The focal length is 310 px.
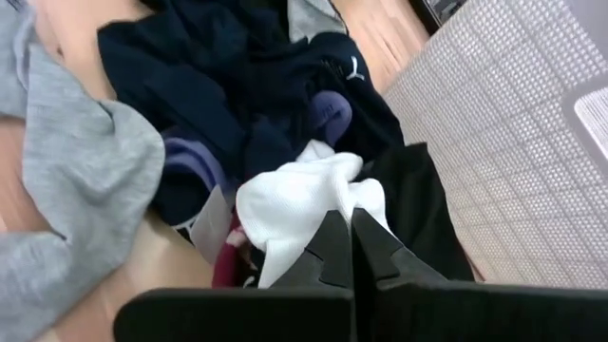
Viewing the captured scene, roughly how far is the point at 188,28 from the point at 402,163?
0.174 meters

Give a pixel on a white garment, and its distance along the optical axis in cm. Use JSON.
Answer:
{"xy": [304, 203], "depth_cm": 12.3}

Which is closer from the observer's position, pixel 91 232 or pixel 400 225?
pixel 91 232

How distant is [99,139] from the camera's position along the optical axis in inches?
6.77

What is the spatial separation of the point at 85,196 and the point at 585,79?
11.85 inches

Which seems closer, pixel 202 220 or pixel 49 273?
pixel 49 273

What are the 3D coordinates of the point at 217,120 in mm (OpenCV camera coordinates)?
(-56, -32, 187)

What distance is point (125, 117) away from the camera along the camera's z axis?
0.579 ft

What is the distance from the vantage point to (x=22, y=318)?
0.131 metres

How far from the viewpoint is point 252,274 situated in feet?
0.569

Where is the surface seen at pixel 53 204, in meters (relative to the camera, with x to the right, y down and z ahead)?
(-0.120, 0.015, 0.143)

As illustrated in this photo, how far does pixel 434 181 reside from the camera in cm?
20.9

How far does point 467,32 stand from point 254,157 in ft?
0.623

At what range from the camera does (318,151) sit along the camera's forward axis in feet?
0.737

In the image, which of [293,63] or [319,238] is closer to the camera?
[319,238]

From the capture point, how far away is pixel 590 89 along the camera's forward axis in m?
0.194

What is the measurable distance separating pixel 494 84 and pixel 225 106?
0.204 meters

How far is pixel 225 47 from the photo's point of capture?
203 millimetres
